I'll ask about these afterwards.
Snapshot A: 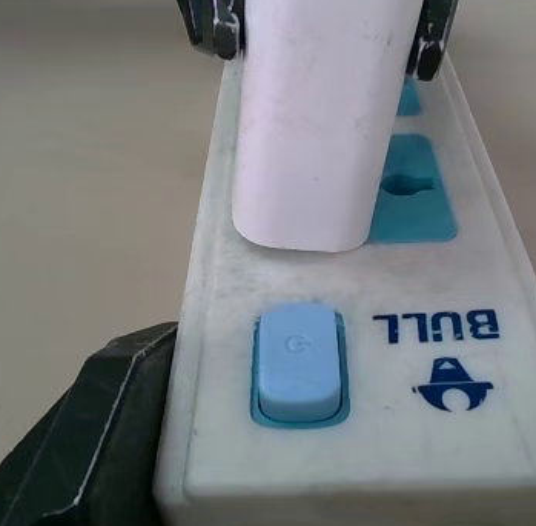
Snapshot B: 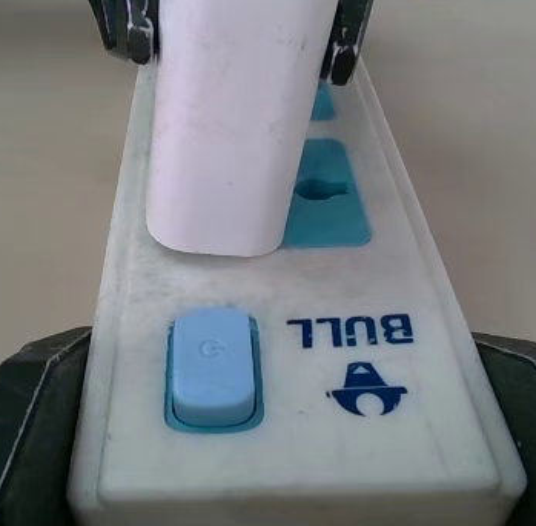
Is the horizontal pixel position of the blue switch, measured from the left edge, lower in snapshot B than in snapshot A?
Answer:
yes
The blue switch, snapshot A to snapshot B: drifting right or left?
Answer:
left
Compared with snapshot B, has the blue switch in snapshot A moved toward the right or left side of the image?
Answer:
right
